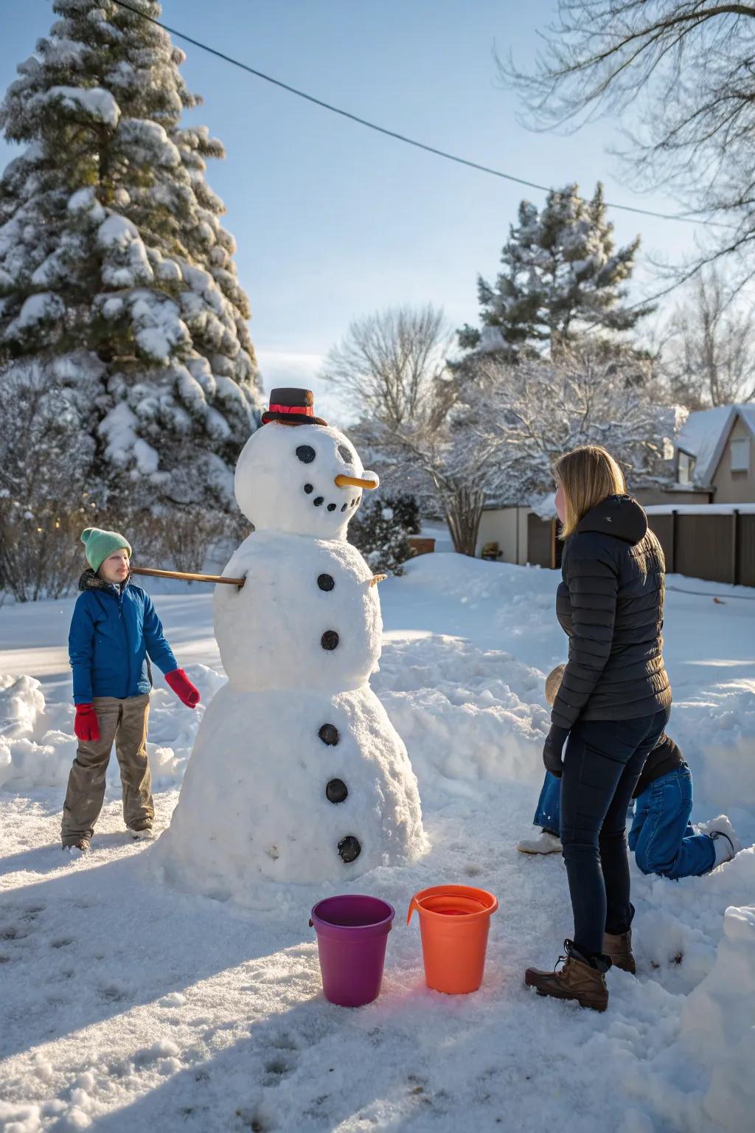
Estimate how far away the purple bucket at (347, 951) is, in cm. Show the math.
Endpoints: (352, 895), (352, 1008)
Actual size ~ 35.6 cm
Size in the image = 1008 - 895 = 113 px
Focal length ~ 830 px
Depth = focal length * actual size / size in the image = 830 * 35.6 / 113 = 261.5 cm
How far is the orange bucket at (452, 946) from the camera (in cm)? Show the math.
Endpoints: (452, 884), (452, 994)
Actual size ~ 35.8 cm
Size in the image = 994 - 884 = 110 px
Depth = focal length * actual size / size in the image = 830 * 35.8 / 110 = 270.1 cm
